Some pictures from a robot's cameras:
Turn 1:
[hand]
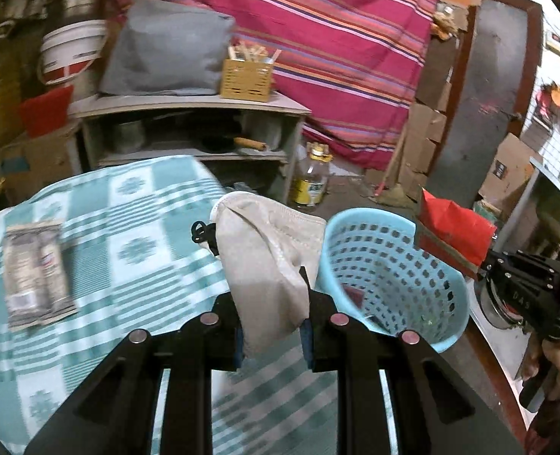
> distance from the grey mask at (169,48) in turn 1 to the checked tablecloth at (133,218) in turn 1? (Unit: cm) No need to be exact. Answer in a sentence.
The actual distance between the grey mask at (169,48) in turn 1 and the checked tablecloth at (133,218) in turn 1 is close to 60 centimetres.
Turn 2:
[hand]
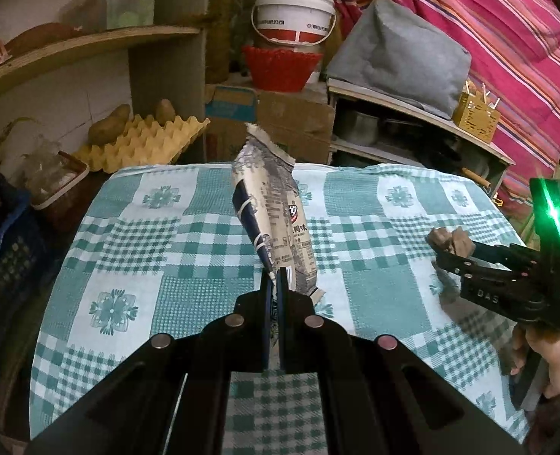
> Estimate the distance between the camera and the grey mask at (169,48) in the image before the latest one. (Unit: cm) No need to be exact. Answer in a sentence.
The camera is separated from the grey mask at (169,48) in the image before the latest one by 51 centimetres.
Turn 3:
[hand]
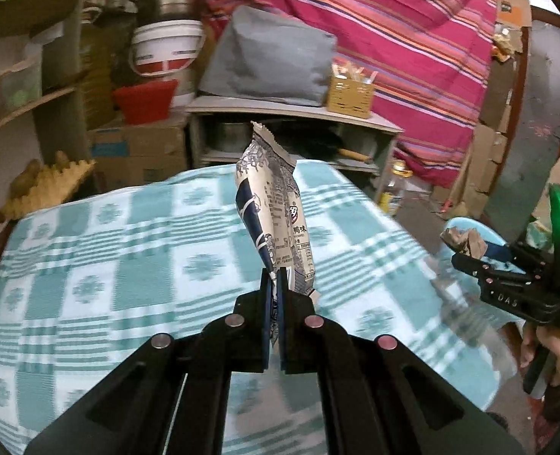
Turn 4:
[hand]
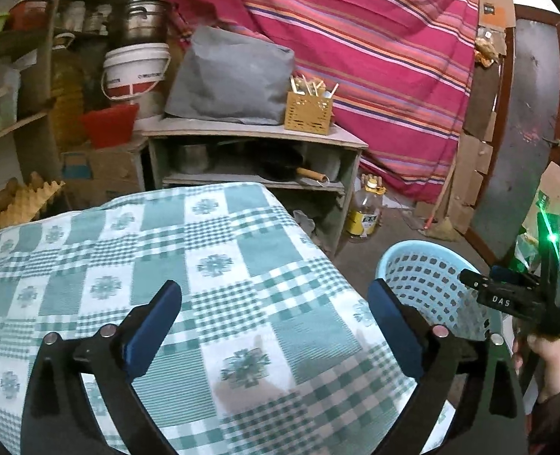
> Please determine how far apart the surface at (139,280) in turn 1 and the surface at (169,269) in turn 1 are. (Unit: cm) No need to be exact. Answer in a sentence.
The surface at (169,269) in turn 1 lies at a distance from the surface at (139,280) in turn 1 of about 4 centimetres.
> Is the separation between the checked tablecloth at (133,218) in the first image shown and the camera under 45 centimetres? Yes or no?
yes
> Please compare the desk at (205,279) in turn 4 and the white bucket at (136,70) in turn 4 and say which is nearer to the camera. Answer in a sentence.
Weighing the desk at (205,279) in turn 4 against the white bucket at (136,70) in turn 4 for camera distance, the nearer is the desk.
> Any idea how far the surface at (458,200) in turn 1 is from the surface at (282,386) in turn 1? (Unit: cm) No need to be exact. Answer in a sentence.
Measured point to point, the surface at (458,200) in turn 1 and the surface at (282,386) in turn 1 are 164 centimetres apart.
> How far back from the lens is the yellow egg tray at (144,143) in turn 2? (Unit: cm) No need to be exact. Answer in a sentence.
The range from the camera to the yellow egg tray at (144,143) in turn 2 is 45 centimetres.
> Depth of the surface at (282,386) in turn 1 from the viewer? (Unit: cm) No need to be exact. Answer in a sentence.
Looking through the camera, the surface at (282,386) in turn 1 is about 17 centimetres away.
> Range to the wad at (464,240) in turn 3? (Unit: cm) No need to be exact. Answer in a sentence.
The wad at (464,240) in turn 3 appears at a camera distance of 20 centimetres.
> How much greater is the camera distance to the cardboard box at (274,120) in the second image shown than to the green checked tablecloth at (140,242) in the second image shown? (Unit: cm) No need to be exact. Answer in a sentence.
Taking the green checked tablecloth at (140,242) in the second image shown as the reference, the cardboard box at (274,120) in the second image shown is farther away by 36 centimetres.
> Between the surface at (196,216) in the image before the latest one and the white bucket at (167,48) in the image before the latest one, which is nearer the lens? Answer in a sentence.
From the camera's viewpoint, the closer of the white bucket at (167,48) in the image before the latest one and the surface at (196,216) in the image before the latest one is the surface at (196,216) in the image before the latest one.
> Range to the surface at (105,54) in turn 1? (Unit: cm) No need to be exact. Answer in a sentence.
Looking through the camera, the surface at (105,54) in turn 1 is about 53 centimetres away.
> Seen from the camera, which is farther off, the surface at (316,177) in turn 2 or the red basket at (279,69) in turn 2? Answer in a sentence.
Between the red basket at (279,69) in turn 2 and the surface at (316,177) in turn 2, the one that lies farther from the camera is the red basket at (279,69) in turn 2.
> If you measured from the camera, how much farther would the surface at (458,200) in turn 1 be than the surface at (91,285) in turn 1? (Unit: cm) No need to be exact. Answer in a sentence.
Behind the surface at (91,285) in turn 1, at a greater camera distance, sits the surface at (458,200) in turn 1, by 105 centimetres.
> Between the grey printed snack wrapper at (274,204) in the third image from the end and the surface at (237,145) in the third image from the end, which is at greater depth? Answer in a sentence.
When the grey printed snack wrapper at (274,204) in the third image from the end and the surface at (237,145) in the third image from the end are compared by camera distance, the farther is the surface at (237,145) in the third image from the end.
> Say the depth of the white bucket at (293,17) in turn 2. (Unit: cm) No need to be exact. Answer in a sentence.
The camera is separated from the white bucket at (293,17) in turn 2 by 55 centimetres.
